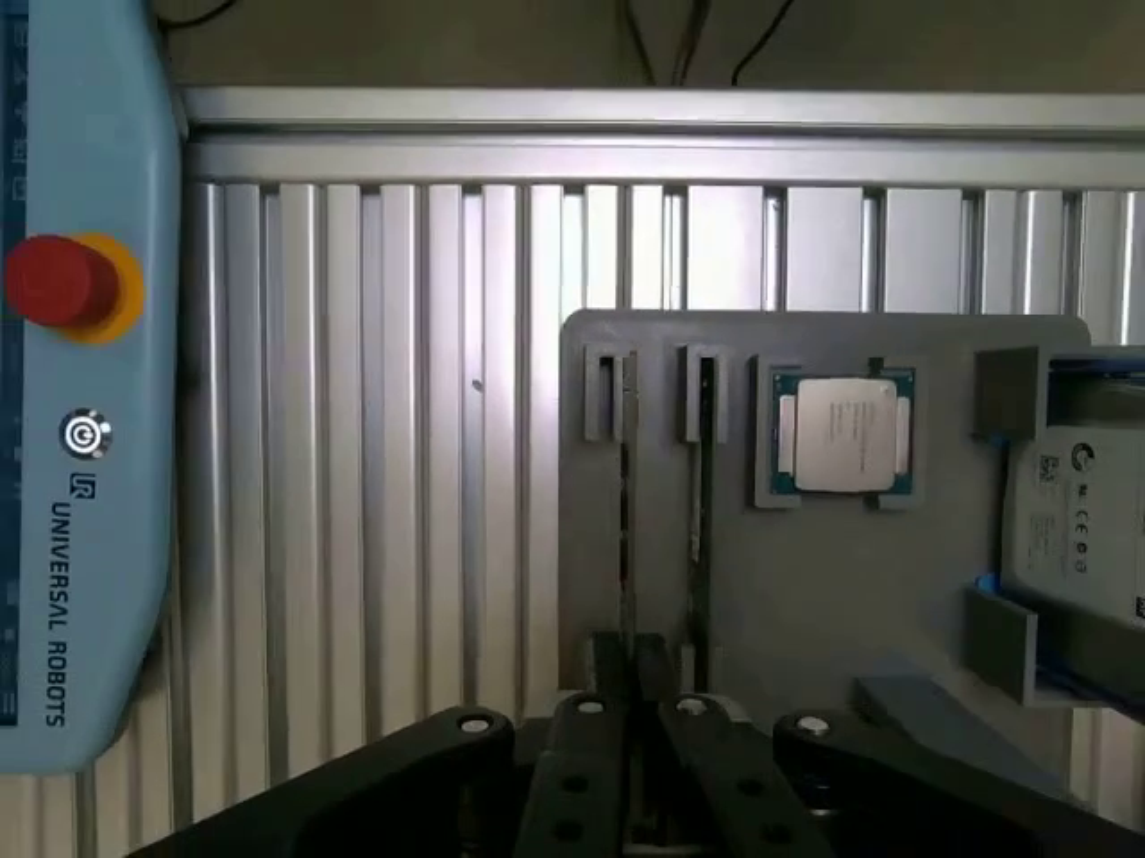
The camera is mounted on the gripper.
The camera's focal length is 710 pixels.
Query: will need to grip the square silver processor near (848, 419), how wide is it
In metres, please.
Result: 0.038 meters
